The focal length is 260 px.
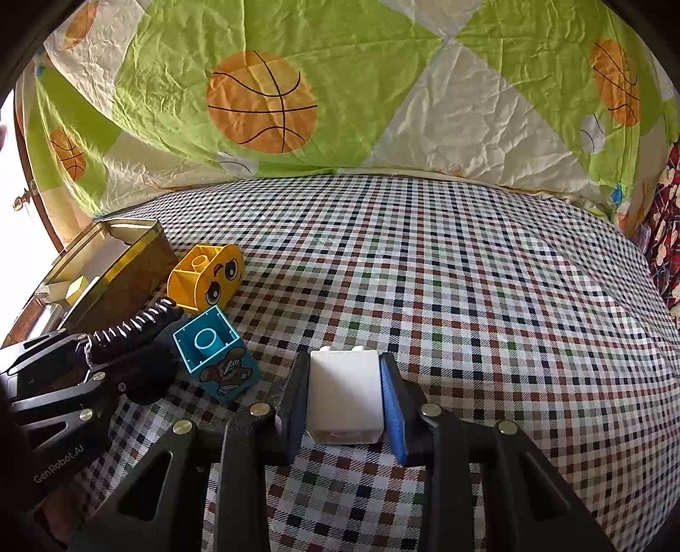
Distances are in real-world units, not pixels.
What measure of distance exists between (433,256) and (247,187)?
297 millimetres

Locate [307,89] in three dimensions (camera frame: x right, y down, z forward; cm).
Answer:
(-4.3, -24.8, 24.7)

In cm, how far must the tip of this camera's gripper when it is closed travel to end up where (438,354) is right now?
6.2

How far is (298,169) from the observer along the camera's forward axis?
34.5 cm

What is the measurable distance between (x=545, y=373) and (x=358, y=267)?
0.165m

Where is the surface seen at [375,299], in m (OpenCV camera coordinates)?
(0.023, 0.005, 0.185)

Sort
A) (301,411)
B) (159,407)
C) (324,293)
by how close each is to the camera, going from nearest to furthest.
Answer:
(301,411)
(159,407)
(324,293)

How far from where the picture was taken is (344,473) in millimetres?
105

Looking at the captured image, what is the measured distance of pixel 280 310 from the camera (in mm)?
184

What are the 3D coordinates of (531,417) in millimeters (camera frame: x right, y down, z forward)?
(111, 74, 111)

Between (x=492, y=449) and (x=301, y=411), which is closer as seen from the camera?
(x=492, y=449)

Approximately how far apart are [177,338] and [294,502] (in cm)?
10.3

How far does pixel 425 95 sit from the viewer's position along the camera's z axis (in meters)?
0.238

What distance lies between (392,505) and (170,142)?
0.512m

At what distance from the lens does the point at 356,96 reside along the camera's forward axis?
0.251m

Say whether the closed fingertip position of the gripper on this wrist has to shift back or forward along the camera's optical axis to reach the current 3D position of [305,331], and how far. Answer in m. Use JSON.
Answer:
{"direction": "forward", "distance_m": 0.040}

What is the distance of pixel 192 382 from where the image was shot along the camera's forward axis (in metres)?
0.141

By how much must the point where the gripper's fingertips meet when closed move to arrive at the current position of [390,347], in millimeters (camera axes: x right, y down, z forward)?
(28, -3, 28)

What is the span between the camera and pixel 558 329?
150mm

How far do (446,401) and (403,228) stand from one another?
0.173 meters

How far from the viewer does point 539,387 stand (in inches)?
4.82

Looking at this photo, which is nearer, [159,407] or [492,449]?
[492,449]

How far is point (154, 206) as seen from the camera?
380mm

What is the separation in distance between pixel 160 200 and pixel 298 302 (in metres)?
0.418

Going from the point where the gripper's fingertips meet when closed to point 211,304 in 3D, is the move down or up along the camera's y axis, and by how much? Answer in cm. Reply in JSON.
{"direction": "up", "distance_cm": 2.8}

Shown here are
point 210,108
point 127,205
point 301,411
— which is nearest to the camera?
point 301,411

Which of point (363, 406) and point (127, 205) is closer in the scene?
point (363, 406)
